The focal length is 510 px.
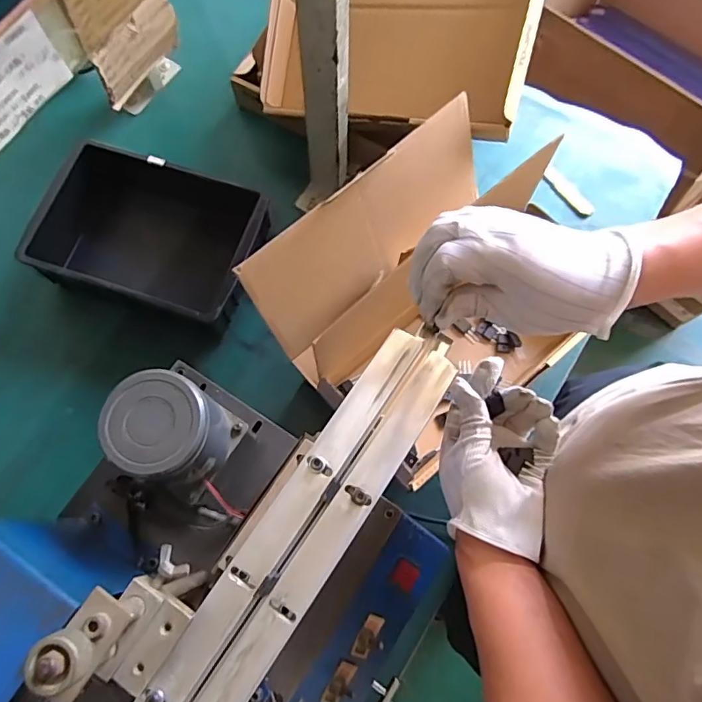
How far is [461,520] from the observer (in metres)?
0.38

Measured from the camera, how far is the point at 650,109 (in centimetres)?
104.0

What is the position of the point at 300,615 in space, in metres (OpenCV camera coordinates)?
(-0.032, 0.165, 0.308)

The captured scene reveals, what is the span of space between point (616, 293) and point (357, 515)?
0.702ft

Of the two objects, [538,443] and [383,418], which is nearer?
[383,418]

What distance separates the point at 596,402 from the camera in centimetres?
52.8

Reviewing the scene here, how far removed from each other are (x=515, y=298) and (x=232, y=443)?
24.5cm

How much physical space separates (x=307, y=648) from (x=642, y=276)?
0.38 m

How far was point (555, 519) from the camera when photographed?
1.225 ft

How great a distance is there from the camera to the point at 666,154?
81.9cm

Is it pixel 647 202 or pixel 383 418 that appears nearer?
pixel 383 418

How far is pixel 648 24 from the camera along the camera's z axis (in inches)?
47.00

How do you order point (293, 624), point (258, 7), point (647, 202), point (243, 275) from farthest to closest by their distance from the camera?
point (258, 7) → point (647, 202) → point (243, 275) → point (293, 624)

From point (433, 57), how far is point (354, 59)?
0.11m

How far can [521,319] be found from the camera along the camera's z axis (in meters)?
0.34

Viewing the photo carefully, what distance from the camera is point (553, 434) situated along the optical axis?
404 millimetres

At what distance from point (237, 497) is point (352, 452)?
0.17 metres

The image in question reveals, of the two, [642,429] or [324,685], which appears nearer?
[642,429]

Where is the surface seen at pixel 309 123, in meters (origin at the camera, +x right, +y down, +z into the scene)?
(-0.055, -0.296, 0.674)

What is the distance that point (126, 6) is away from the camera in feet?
1.18

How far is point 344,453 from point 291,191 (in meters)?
0.58

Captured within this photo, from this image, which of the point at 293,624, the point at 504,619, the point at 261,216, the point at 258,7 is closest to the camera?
the point at 293,624

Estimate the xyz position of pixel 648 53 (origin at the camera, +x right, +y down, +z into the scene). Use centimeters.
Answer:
(67.3, -67.4, 122.3)
